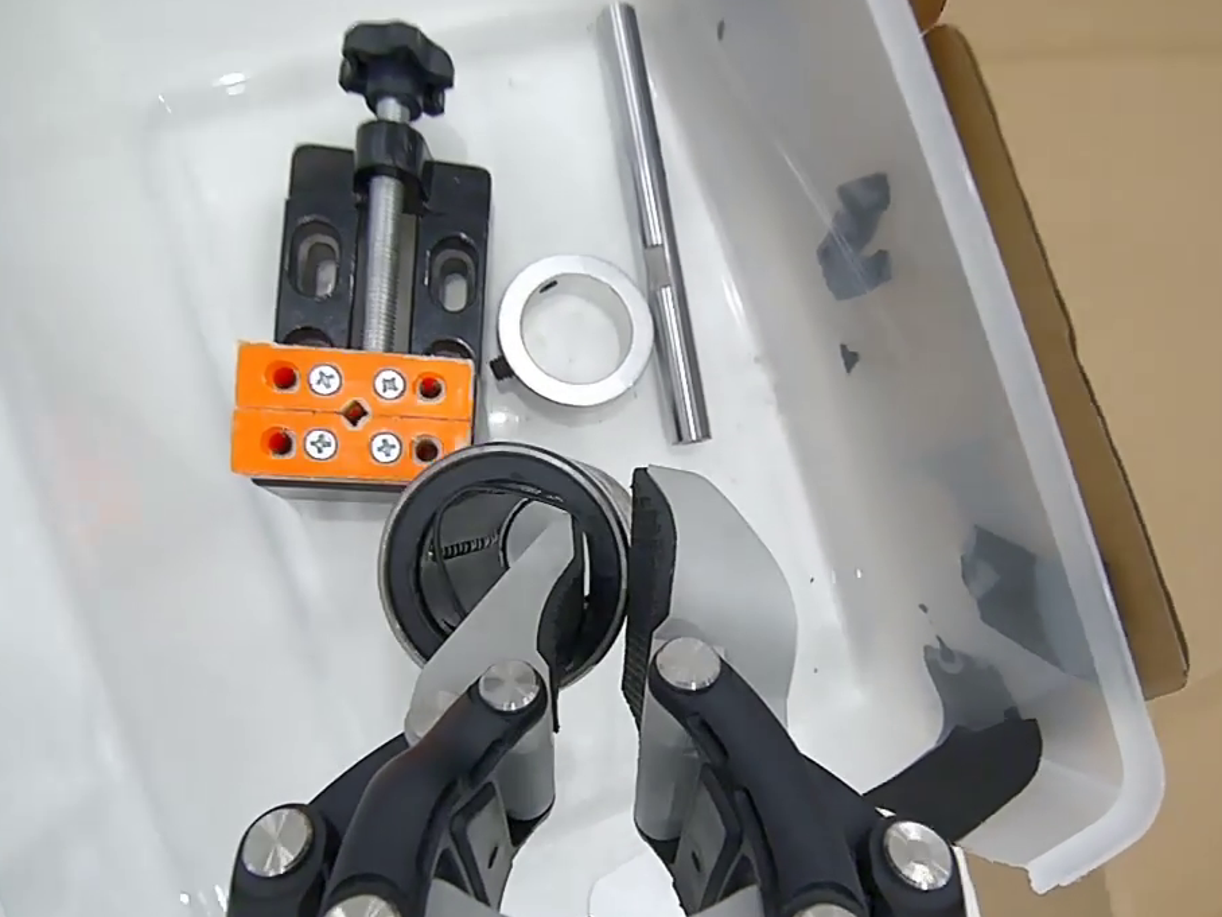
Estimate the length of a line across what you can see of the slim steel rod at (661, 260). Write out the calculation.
Physical span ≈ 15.7 cm
Endpoints: (616, 2), (693, 443)
Apparent span = sqrt((693 - 616)^2 + (443 - 2)^2) = 448 px
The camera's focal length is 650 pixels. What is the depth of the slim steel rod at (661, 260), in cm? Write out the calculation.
Distance = focal length * physical span / apparent span = 650 * 15.7 / 448 = 22.8 cm
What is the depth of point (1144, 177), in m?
0.220
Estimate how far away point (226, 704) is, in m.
0.195
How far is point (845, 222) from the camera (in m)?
0.173
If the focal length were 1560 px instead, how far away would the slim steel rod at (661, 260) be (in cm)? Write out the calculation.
Distance = focal length * physical span / apparent span = 1560 * 15.7 / 448 = 54.7 cm
